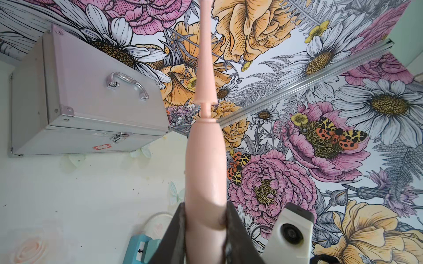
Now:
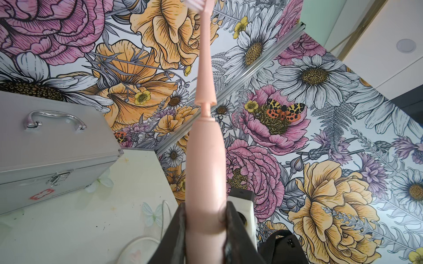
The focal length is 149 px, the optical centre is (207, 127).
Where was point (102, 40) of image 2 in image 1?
[183, 19]
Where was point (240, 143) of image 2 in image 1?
[277, 155]
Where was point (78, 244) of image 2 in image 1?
[117, 200]
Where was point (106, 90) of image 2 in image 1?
[168, 67]
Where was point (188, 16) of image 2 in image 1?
[268, 9]
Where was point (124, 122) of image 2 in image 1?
[171, 102]
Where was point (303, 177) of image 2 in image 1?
[343, 214]
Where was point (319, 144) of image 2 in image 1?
[375, 184]
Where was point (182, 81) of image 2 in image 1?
[236, 76]
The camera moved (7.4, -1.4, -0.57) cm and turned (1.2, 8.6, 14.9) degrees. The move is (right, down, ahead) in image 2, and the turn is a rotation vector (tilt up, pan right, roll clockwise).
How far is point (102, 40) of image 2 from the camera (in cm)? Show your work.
Match in image 1: (183, 19)
Lens distortion: small, but non-square pixels can throw off triangulation
Depth: about 33.4 cm
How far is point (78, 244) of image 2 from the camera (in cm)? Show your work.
Match in image 1: (117, 200)
Lens distortion: small, but non-square pixels can throw off triangulation
Depth: about 35.0 cm
